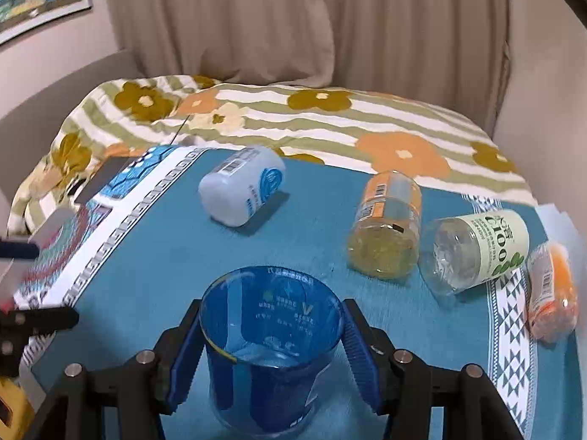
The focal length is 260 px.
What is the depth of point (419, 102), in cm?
94.7
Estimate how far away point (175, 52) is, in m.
1.170
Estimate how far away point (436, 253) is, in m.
0.202
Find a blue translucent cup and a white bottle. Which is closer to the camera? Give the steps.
Blue translucent cup: pixel (271, 324), depth ~ 13.0 cm
White bottle: pixel (246, 179), depth ~ 23.2 cm
Comparison: 13.0 < 23.2
Closer to the camera: blue translucent cup
